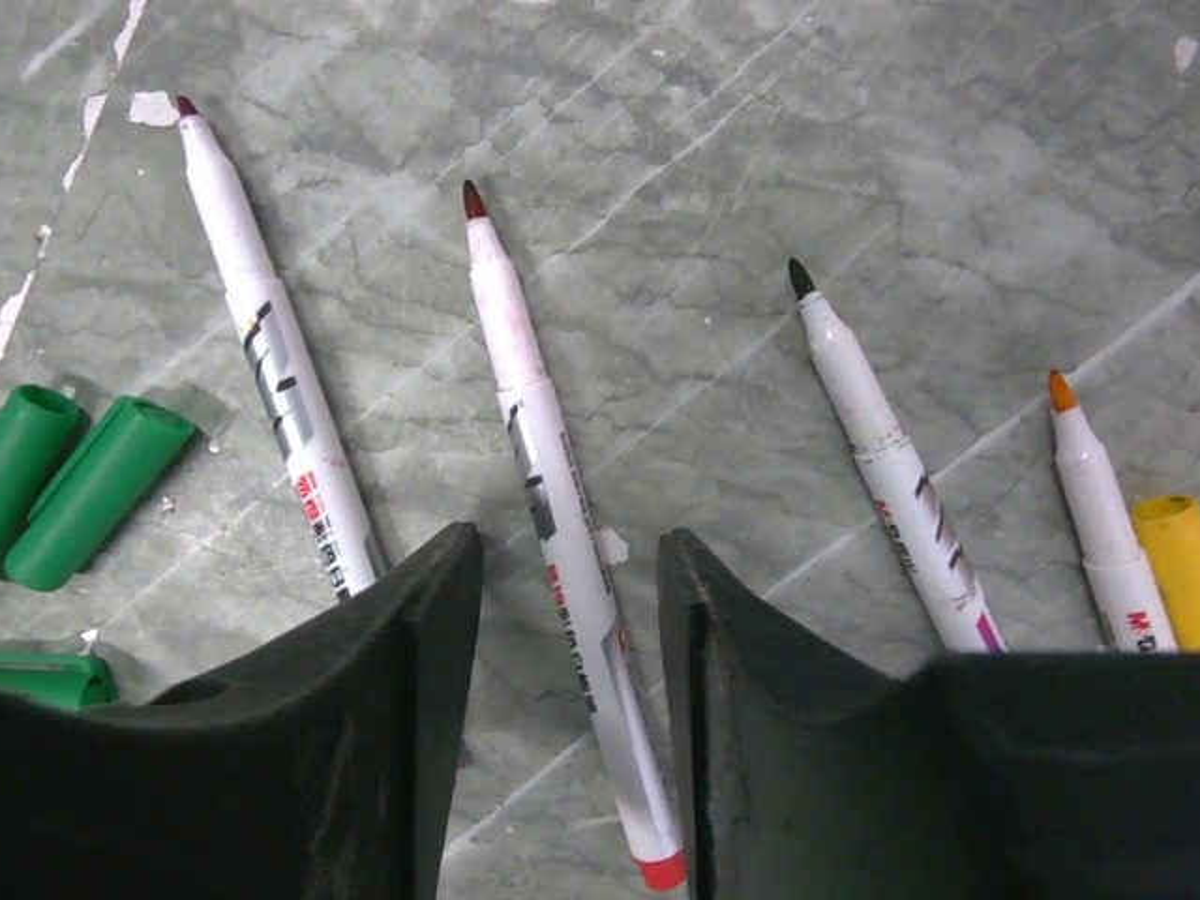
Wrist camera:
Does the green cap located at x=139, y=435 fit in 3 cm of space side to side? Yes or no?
Yes.
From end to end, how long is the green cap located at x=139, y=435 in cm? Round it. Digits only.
4
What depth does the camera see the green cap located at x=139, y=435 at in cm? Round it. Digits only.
14
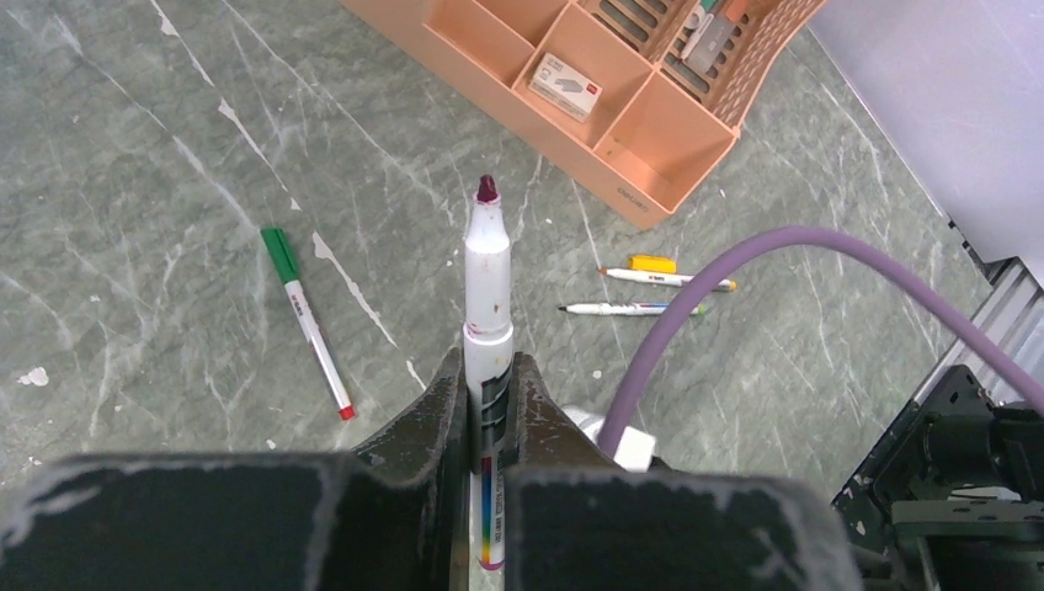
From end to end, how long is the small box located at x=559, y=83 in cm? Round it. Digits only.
5
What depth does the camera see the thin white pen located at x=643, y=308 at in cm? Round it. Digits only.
44
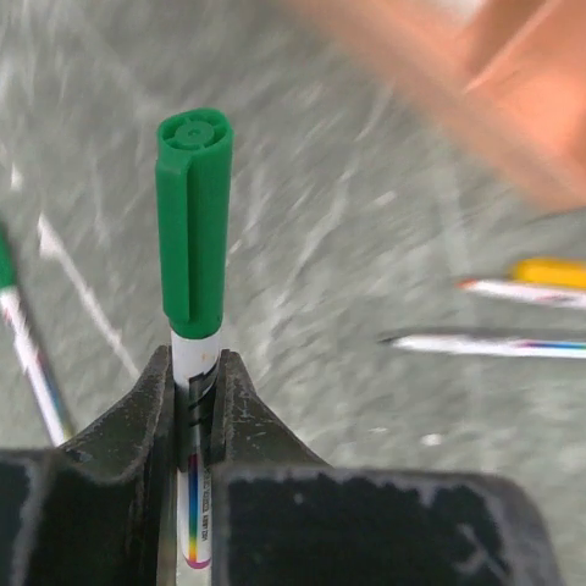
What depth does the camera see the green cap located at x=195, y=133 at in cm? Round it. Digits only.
8
